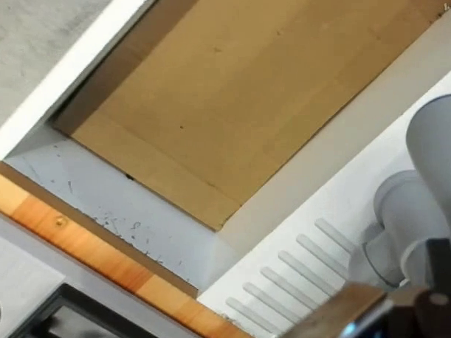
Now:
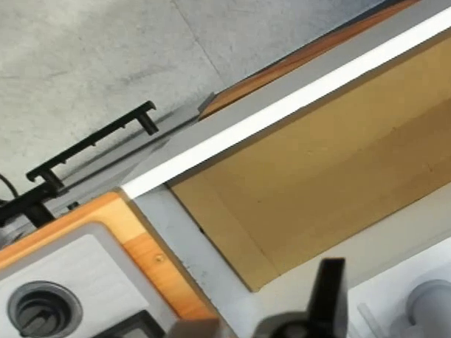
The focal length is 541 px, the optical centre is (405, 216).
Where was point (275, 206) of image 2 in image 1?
[203, 128]
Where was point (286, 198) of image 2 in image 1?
[212, 116]
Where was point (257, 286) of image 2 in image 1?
[218, 224]
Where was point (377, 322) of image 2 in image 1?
[343, 235]
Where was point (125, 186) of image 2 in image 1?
out of view
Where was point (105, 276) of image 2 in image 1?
[1, 256]
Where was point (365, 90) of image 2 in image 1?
out of view
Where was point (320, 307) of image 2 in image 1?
on the gripper
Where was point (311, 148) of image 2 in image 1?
[220, 46]
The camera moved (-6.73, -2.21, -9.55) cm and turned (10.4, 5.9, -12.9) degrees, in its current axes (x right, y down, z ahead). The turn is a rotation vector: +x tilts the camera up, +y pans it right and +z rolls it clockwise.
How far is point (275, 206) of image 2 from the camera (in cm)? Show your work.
Same point in image 1: (203, 128)
Lens distortion: small
Without the rotation = (203, 128) rotated by (-10.4, -5.9, 12.9) degrees = (157, 175)
Shift in x = 157 - 275 = -118 px
Pixels from centre = 157 - 405 = -248 px
Depth = (focal length * move right - pixels from centre * move ahead) / shift = (541 * (-6.73) - (-248) * (-9.55)) / (-118) = (-3640.93 - 2368.4) / (-118) = -6009.33 / (-118) = 50.9 cm
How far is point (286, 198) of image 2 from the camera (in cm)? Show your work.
Same point in image 1: (212, 116)
Lens distortion: small
Without the rotation = (212, 116) rotated by (-10.4, -5.9, 12.9) degrees = (170, 165)
Shift in x = 170 - 286 = -116 px
Pixels from centre = 170 - 405 = -235 px
Depth = (focal length * move right - pixels from centre * move ahead) / shift = (541 * (-6.73) - (-235) * (-9.55)) / (-116) = (-3640.93 - 2244.25) / (-116) = -5885.18 / (-116) = 50.7 cm
